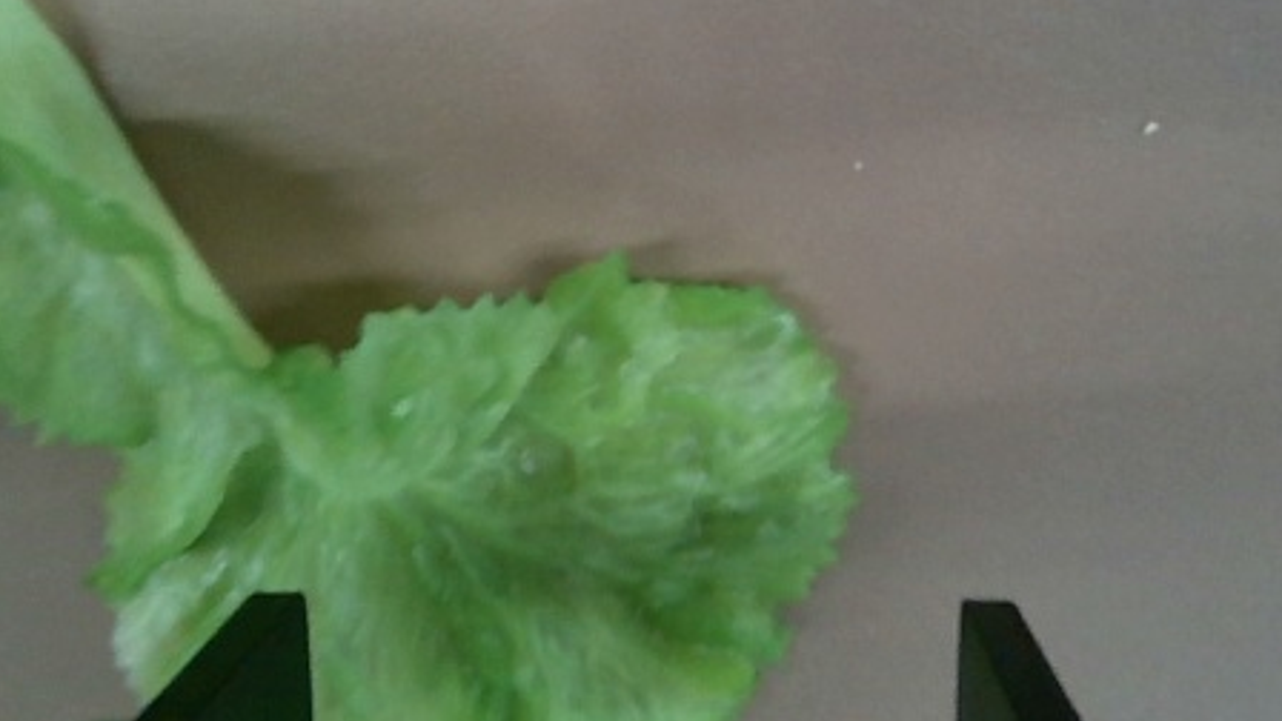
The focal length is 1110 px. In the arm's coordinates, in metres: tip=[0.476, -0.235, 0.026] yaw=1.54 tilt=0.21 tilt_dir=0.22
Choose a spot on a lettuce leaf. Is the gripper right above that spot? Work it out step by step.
Lettuce leaf: at (547, 510)
Spot straight below the gripper: (643, 541)
Error right in the picture ≈ -0.015 m
Error up in the picture ≈ 0.007 m
Picture right, in the arm's axes = (cos(yaw), sin(yaw)) = (cos(1.54), sin(1.54)) = (0.031, 1.000)
Picture up, in the arm's axes = (-sin(yaw), cos(yaw)) = (-1.000, 0.031)
Move = error right × picture right + error up × picture up = -0.015 × (0.031, 1.000) + 0.007 × (-1.000, 0.031) = (-0.007, -0.015) m
Target = tip + move = (0.476, -0.235) + (-0.007, -0.015) = (0.469, -0.250) m
Distance to move = √((-0.007)² + (-0.015)²) = 0.017 m
Lined up (within 0.02 m)? 0.017 < 0.02, so yes
